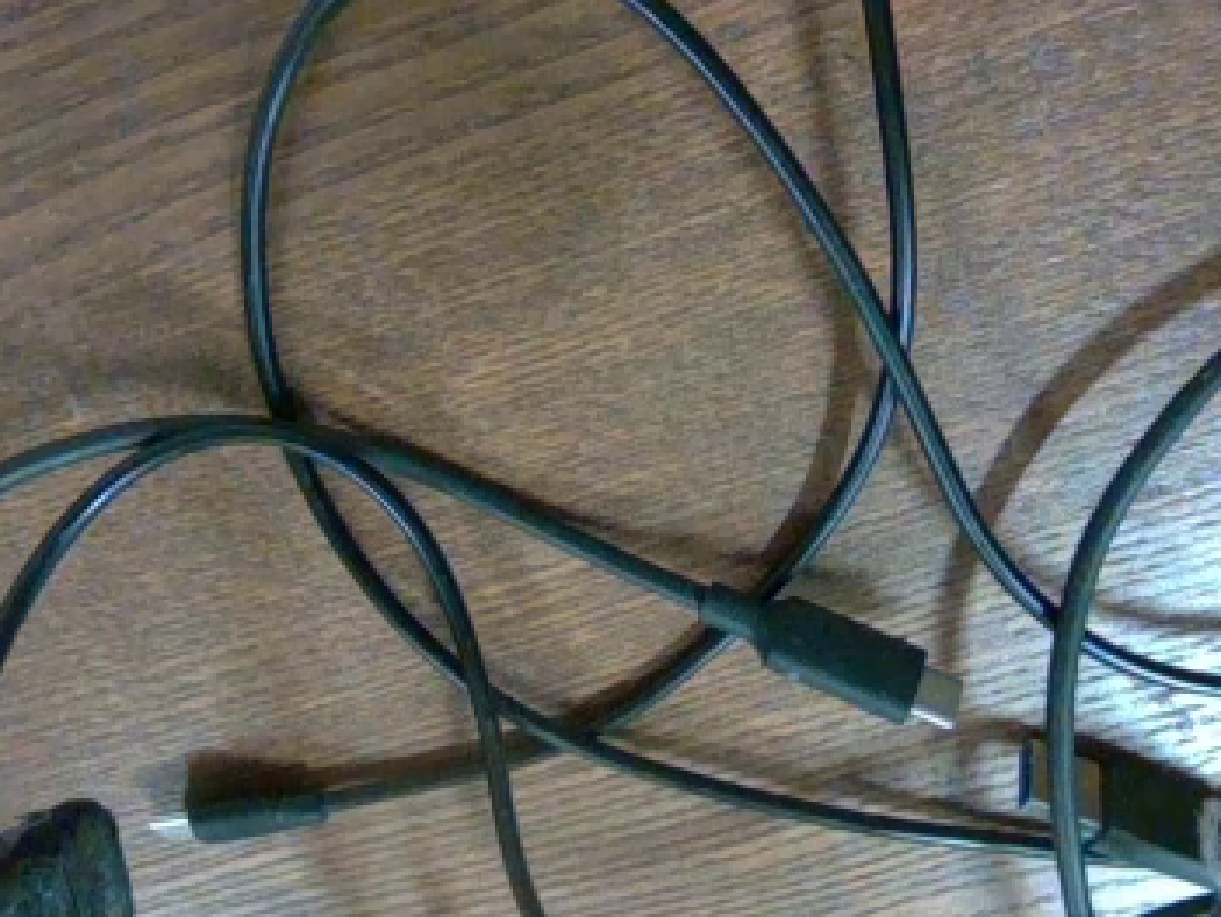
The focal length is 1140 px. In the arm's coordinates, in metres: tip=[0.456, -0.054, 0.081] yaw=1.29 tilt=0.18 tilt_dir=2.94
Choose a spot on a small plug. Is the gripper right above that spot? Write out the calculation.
Small plug: at (825, 650)
Spot straight below the gripper: (691, 541)
Gap right in the image ≈ 0.021 m
Gap up in the image ≈ -0.014 m
Image right, in the arm's axes = (cos(yaw), sin(yaw)) = (cos(1.29), sin(1.29)) = (0.277, 0.961)
Image up, in the arm's axes = (-sin(yaw), cos(yaw)) = (-0.961, 0.277)
Move = gap right × image right + gap up × image up = 0.021 × (0.277, 0.961) + (-0.014) × (-0.961, 0.277) = (0.019, 0.016) m
Goal = tip + move = (0.456, -0.054) + (0.019, 0.016) = (0.475, -0.038) m
Distance to move = √(0.019² + 0.016²) = 0.025 m
Lined up (within 0.02 m)? 0.025 ≥ 0.02, so no
